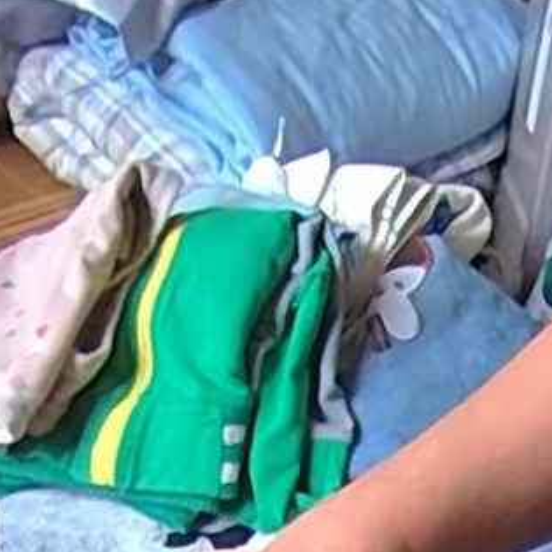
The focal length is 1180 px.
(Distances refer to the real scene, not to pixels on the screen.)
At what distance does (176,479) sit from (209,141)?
0.380 metres

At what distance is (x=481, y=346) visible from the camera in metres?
0.660

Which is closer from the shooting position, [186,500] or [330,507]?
[330,507]

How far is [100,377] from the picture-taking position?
61.0 centimetres

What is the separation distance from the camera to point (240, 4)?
953 millimetres

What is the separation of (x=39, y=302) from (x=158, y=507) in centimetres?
13.8

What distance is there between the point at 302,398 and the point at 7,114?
0.593 meters

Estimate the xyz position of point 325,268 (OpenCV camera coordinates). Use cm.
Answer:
(2.5, -0.4, 60.7)

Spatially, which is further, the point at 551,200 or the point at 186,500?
the point at 551,200

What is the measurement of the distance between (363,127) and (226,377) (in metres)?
0.390

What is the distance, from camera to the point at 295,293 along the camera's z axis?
24.15 inches

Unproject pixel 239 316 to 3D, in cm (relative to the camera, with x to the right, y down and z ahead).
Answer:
(-1.9, 2.1, 60.4)

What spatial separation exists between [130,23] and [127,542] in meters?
0.433

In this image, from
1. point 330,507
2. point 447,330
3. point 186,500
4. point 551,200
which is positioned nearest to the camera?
point 330,507

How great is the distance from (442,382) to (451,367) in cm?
1.3

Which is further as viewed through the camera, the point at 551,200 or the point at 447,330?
the point at 551,200

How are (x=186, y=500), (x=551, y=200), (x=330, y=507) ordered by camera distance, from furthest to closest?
1. (x=551, y=200)
2. (x=186, y=500)
3. (x=330, y=507)

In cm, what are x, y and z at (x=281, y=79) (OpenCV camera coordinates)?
(0.4, -14.8, 89.3)

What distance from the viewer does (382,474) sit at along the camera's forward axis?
1.242ft

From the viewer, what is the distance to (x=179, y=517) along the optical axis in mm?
596

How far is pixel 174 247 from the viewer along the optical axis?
647 millimetres

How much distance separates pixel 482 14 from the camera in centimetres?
106.3

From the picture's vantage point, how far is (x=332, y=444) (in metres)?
0.595
